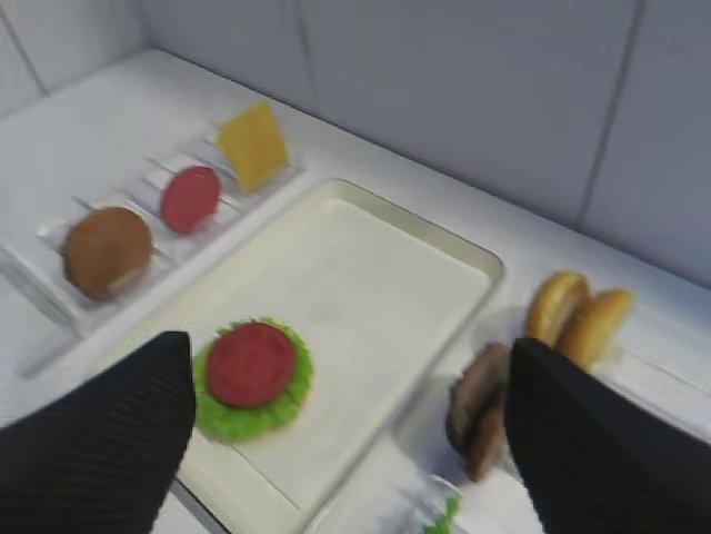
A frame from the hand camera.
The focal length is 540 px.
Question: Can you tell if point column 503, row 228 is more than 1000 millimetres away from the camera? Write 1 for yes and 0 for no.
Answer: 0

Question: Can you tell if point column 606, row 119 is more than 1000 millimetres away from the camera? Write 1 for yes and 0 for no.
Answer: 0

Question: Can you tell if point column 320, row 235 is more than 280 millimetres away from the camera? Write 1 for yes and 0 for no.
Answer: 1

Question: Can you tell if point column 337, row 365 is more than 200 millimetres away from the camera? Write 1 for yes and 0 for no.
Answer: 1

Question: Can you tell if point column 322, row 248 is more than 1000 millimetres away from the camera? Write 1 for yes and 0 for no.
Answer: 0

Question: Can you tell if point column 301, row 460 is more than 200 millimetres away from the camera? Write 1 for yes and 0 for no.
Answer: 1

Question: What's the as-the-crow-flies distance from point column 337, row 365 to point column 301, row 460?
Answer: About 94 millimetres

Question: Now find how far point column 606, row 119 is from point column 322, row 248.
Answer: About 321 millimetres

